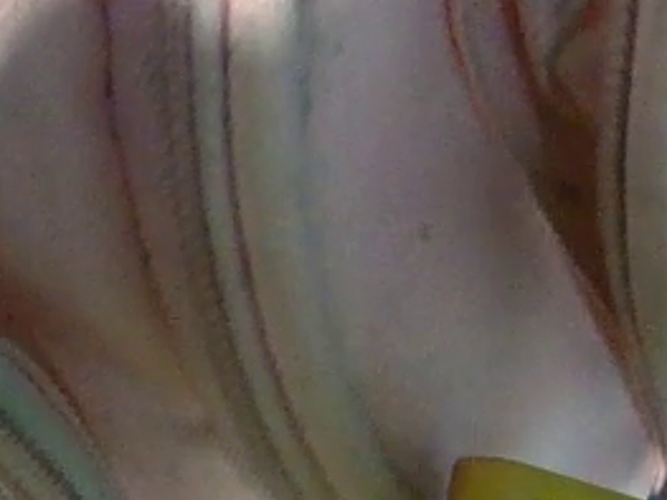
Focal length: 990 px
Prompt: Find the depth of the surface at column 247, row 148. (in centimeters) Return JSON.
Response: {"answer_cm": 8.6}

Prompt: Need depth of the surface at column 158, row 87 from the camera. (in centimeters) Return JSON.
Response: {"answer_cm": 8.3}

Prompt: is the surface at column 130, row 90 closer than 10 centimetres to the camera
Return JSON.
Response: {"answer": true}

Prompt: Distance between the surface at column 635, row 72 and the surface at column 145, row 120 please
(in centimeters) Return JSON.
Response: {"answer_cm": 4.9}

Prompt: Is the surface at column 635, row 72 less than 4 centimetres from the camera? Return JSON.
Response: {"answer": false}

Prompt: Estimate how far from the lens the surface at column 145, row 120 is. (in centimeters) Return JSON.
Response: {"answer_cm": 8.5}

